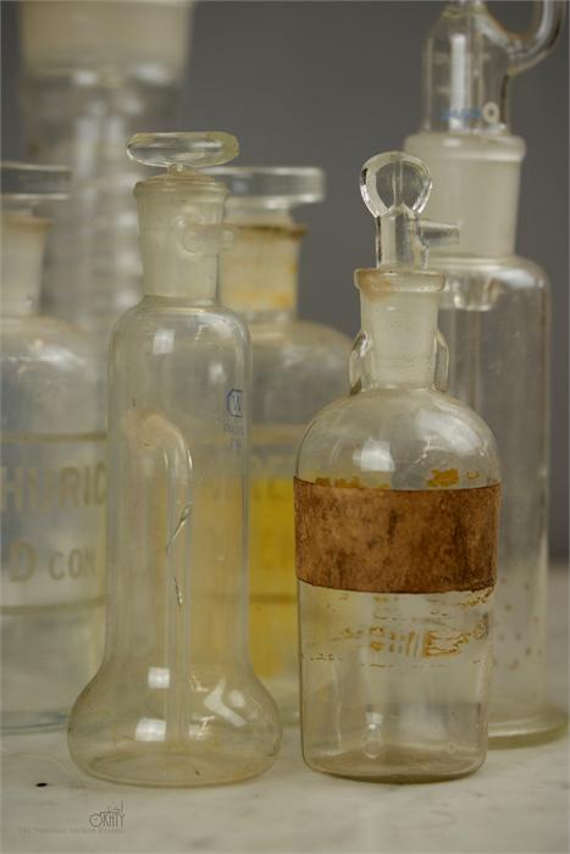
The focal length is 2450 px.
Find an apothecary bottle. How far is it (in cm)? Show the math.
Location: (176, 504)
Edges: (171, 782), (181, 133)
Size in pixels = √((181 − 171)² + (782 − 133)²) = 649 px
True size ≈ 19.9 cm
Distance = focal length × true size / size in pixels = 2450 × 19.9 / 649 = 75.1 cm
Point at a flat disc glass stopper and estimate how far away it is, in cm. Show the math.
Location: (183, 149)
Edges: (127, 150), (238, 149)
Size in pixels = √((238 − 127)² + (150 − 149)²) = 111 px
True size ≈ 3.4 cm
Distance = focal length × true size / size in pixels = 2450 × 3.4 / 111 = 75.0 cm
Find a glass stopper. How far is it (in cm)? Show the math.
Location: (400, 209)
Edges: (386, 153), (419, 267)
Size in pixels = √((419 − 386)² + (267 − 153)²) = 119 px
True size ≈ 3.6 cm
Distance = focal length × true size / size in pixels = 2450 × 3.6 / 119 = 74.1 cm
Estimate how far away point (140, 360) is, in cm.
75.2
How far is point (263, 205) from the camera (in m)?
0.849
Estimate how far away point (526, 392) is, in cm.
81.7
